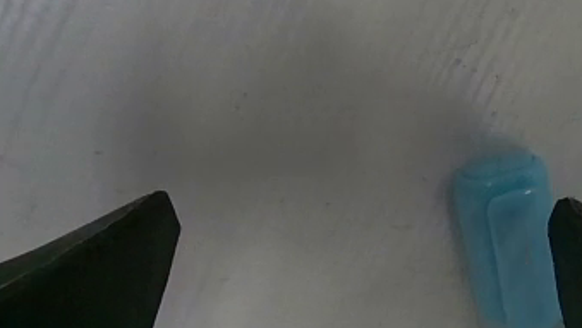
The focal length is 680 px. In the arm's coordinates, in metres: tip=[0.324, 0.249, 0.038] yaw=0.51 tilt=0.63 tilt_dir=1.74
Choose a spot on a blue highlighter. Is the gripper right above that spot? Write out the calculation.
Blue highlighter: pixel (526, 316)
Going straight down, the gripper lands at: (344, 181)
Gap right in the image ~ 0.042 m
Gap up in the image ~ -0.033 m
Image right, in the arm's axes = (cos(yaw), sin(yaw)) = (cos(0.51), sin(0.51)) = (0.873, 0.488)
Image up, in the arm's axes = (-sin(yaw), cos(yaw)) = (-0.488, 0.873)
Move = gap right * image right + gap up * image up = 0.042 * (0.873, 0.488) + (-0.033) * (-0.488, 0.873) = (0.053, -0.008) m
New position = tip + move = (0.324, 0.249) + (0.053, -0.008) = (0.377, 0.241) m
Length of the move = sqrt(0.053**2 + (-0.008)**2) = 0.054 m
Lined up (within 0.02 m)? 0.054 >= 0.02, so no
